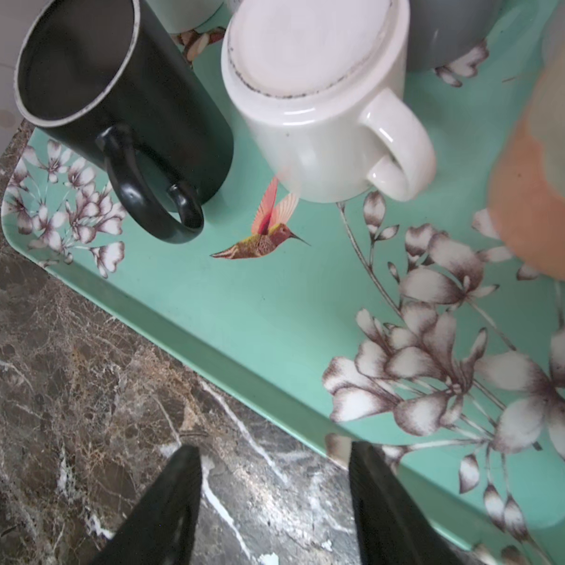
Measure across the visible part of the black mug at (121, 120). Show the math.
Actual size ≈ 7.2 cm
Edge pixels: (86, 158), (182, 56)
Size in pixels = √((182 - 86)² + (158 - 56)²) = 140 px
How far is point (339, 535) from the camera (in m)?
0.172
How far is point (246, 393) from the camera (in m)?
0.186
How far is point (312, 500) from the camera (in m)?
0.179
